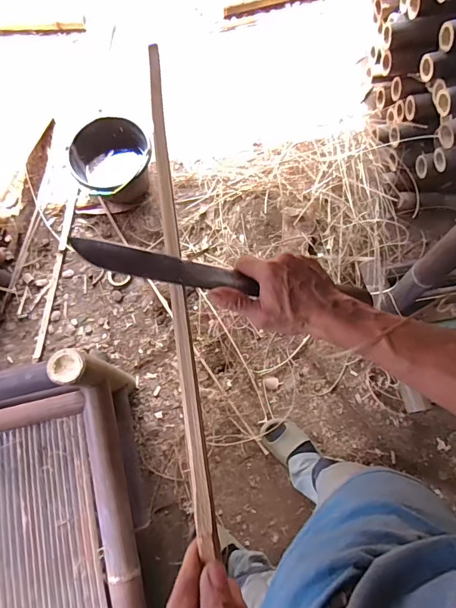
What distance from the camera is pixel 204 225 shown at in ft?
4.83

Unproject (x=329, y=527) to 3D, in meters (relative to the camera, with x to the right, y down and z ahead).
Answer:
(0.121, 0.264, 0.497)

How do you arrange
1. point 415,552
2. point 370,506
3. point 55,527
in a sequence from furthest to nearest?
point 55,527 > point 370,506 > point 415,552

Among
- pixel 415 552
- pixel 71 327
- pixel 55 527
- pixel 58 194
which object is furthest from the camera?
pixel 58 194

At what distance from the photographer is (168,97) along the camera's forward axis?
1607mm

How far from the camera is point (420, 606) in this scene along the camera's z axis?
32.6 cm

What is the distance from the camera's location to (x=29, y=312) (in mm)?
1416

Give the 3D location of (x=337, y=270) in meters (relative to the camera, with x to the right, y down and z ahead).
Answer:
(0.371, -0.114, 1.393)

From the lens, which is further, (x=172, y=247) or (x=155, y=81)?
(x=155, y=81)

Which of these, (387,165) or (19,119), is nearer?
(387,165)

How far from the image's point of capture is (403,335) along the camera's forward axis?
1.257 ft

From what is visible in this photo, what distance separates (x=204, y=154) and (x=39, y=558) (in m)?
1.33

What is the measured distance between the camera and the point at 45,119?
1.56 metres

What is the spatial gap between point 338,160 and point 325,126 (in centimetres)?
24.9

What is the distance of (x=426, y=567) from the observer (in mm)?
367

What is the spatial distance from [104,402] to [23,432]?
0.21 metres

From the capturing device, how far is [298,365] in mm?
1359

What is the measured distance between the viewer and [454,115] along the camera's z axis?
116.9 centimetres

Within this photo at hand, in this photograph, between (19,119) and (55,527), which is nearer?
(55,527)

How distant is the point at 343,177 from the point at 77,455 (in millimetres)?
1126

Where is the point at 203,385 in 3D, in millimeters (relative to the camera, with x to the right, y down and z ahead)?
(-76, 259, 1333)

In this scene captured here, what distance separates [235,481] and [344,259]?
2.613 feet

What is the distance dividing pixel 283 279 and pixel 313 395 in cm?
100.3
